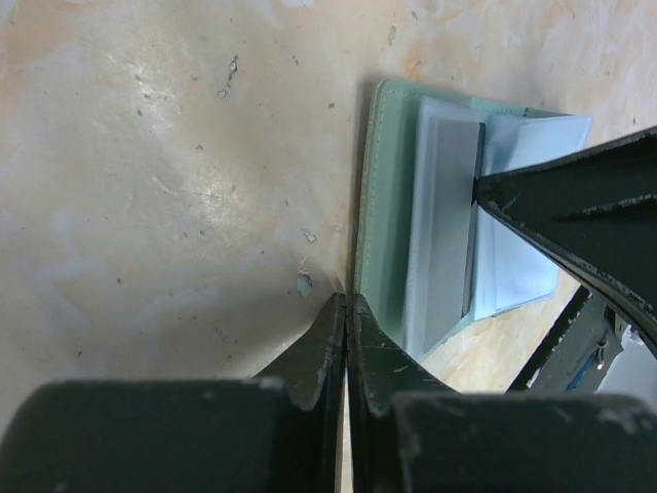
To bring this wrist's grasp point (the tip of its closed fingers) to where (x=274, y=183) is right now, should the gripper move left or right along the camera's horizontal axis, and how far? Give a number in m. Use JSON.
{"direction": "left", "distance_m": 0.021}

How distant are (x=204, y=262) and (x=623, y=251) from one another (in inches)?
5.29

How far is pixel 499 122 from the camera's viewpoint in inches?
7.45

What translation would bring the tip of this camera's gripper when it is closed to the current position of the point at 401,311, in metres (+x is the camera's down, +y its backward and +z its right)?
(0.007, -0.027, 0.024)

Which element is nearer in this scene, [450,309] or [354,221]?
[354,221]

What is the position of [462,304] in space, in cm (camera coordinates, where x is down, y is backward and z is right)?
(2.7, -20.3, 6.2)

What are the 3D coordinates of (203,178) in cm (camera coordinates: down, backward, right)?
(-1.7, -11.3, -3.1)

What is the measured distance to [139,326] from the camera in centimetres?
11.0

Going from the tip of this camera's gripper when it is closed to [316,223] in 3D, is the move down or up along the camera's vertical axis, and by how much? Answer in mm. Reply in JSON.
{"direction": "up", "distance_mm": 27}

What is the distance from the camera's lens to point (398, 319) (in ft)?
0.579

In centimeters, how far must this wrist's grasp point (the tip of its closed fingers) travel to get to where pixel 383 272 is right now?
2.2

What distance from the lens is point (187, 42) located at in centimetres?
10.3

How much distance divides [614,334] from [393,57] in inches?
14.02

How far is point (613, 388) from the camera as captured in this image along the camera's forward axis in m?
0.431

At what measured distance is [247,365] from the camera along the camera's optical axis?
13.4cm

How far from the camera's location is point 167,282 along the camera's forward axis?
4.42 inches

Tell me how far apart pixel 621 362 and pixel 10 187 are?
511 millimetres

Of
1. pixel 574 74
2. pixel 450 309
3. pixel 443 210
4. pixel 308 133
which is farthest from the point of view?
pixel 574 74

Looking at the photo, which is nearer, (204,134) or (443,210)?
(204,134)

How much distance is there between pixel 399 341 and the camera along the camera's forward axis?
0.591 feet

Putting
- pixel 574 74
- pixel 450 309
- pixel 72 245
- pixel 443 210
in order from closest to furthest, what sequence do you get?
pixel 72 245, pixel 443 210, pixel 450 309, pixel 574 74

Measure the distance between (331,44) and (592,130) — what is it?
22.1 cm

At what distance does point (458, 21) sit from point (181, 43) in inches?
4.34

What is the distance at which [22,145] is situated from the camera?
0.087 meters

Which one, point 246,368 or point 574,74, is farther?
point 574,74

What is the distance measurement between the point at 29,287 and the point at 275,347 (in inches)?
2.73

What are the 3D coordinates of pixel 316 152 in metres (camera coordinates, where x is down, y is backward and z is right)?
(-0.028, -0.134, -0.004)
